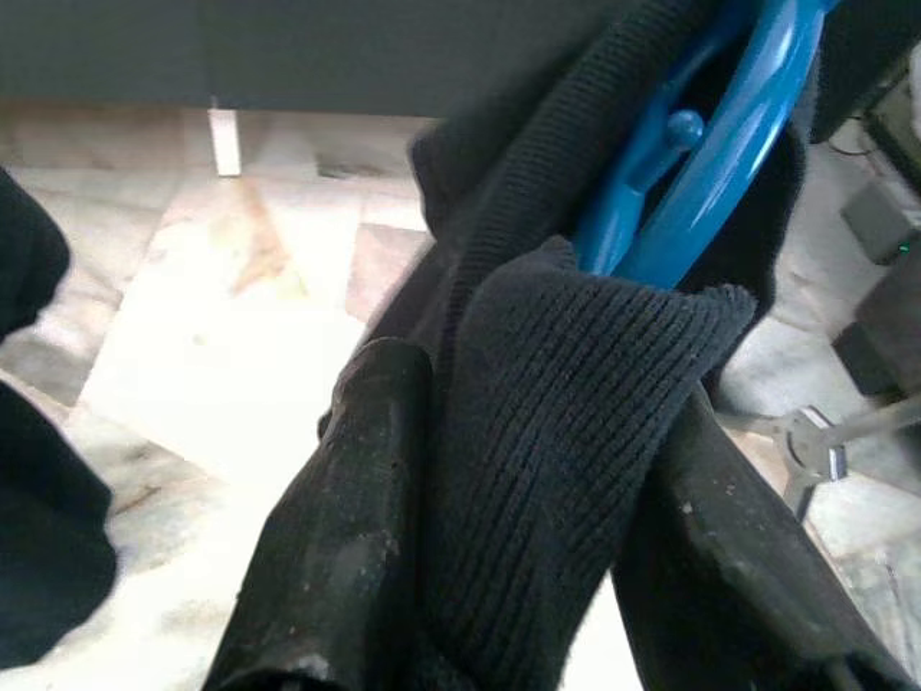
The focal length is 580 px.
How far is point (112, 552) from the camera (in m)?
0.592
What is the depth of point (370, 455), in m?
0.063
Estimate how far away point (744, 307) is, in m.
0.064
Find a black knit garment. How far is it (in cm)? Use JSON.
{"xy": [580, 366], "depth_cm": 6.0}
